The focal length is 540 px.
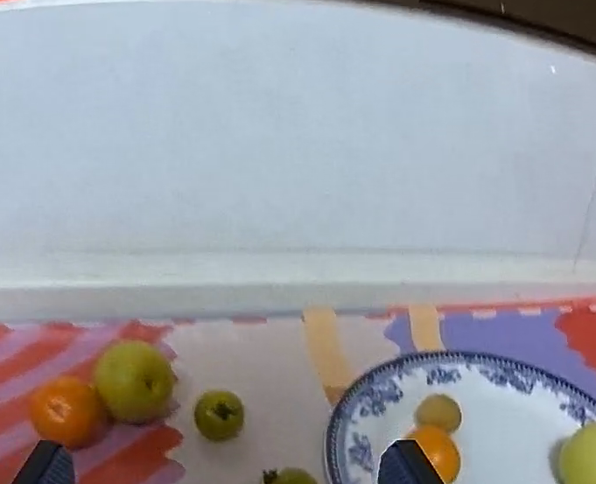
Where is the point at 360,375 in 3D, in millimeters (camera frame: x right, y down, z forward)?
(45, 93, 372)

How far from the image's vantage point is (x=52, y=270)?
0.37 metres

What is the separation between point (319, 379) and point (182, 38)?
0.807 ft

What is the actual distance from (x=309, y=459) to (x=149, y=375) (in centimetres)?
10.3

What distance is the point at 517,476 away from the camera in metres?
0.28

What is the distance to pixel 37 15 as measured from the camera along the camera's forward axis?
11.81 inches

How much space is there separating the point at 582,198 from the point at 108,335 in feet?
1.39

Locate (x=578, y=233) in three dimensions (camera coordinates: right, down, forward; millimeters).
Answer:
(268, -14, 466)

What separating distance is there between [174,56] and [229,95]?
0.150 feet

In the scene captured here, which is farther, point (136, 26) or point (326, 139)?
point (326, 139)

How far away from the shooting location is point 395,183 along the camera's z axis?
406 mm

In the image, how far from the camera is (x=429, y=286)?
42.9 cm

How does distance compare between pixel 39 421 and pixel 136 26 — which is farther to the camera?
pixel 136 26

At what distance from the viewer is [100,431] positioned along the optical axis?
288mm

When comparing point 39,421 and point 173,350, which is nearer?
point 39,421

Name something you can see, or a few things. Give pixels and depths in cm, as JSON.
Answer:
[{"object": "blue-and-white plate", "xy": [515, 375], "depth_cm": 36.7}, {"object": "big green apple", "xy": [135, 382], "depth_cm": 28.2}]

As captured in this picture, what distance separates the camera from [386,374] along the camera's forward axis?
354 mm

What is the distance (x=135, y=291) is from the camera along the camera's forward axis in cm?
37.6
